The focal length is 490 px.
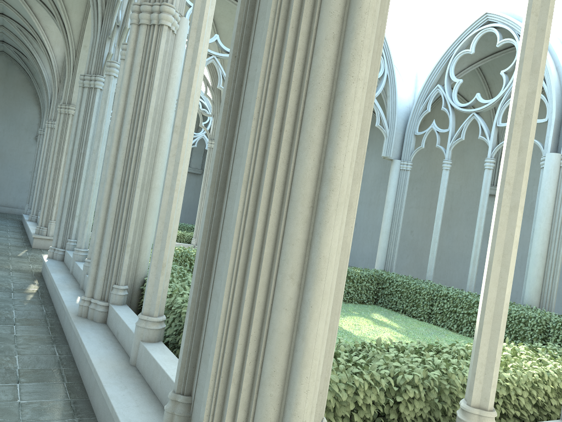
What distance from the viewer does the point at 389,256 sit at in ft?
45.3

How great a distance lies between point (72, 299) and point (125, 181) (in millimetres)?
1957

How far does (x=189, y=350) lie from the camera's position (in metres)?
2.65

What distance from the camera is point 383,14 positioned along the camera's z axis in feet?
8.43

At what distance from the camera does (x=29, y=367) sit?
15.7ft

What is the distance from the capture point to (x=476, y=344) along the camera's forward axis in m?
3.28

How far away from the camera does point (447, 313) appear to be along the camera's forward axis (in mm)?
10751

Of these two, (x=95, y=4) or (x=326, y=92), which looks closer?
(x=326, y=92)

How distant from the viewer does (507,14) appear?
466 inches

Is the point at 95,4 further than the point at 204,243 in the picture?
Yes

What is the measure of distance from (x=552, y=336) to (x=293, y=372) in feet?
26.5

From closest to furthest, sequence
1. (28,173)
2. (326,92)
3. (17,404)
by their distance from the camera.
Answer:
1. (326,92)
2. (17,404)
3. (28,173)

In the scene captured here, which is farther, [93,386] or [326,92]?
[93,386]

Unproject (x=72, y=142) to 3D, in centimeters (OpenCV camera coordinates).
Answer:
(-415, -137, 969)

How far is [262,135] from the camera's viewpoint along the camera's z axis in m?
2.31

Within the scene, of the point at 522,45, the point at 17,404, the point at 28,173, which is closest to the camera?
the point at 522,45

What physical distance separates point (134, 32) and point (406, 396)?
4.85m

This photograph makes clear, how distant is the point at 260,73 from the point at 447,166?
1114 cm

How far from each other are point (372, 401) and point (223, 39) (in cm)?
1332

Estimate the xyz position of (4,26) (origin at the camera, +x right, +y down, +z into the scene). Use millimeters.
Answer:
(-11215, -7458, 19713)

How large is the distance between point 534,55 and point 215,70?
1359cm

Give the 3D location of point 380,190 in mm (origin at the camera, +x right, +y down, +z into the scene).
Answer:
(4286, -862, 20940)

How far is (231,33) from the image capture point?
14796 millimetres
